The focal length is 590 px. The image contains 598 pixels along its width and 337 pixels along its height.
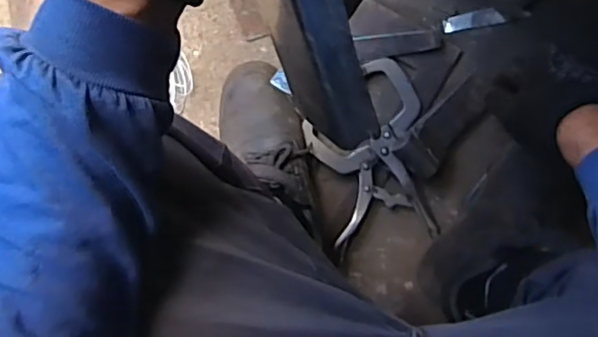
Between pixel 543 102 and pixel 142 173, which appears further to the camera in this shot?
pixel 543 102

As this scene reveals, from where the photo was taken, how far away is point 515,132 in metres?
0.547

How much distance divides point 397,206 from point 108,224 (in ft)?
1.869

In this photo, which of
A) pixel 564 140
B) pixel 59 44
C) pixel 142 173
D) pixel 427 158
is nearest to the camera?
pixel 59 44

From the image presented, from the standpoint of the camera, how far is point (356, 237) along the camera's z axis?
846 mm

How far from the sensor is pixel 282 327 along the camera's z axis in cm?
44.3

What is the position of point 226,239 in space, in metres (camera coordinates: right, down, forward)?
(-0.051, 0.049, 0.411)

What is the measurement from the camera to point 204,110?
2.719 ft

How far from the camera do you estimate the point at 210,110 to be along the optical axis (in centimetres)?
82.9

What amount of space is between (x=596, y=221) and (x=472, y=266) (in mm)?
259

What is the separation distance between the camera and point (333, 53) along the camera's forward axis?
36.8 centimetres

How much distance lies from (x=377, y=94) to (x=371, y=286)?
275mm

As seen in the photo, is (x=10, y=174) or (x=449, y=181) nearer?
(x=10, y=174)

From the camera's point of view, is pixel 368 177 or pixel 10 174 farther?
pixel 368 177

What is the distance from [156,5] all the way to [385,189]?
587 mm

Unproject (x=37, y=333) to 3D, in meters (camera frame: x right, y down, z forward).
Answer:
(-0.133, 0.084, 0.301)

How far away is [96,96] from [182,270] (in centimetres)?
16.7

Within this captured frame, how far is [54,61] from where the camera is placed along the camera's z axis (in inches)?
10.31

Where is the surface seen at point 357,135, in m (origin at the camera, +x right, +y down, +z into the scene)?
(0.041, -0.023, 0.414)

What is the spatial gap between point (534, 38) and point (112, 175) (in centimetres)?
64.1

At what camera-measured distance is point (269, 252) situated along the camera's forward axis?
0.437 m

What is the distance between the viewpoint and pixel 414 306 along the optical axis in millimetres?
838

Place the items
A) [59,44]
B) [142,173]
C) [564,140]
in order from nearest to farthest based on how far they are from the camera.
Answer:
[59,44]
[142,173]
[564,140]
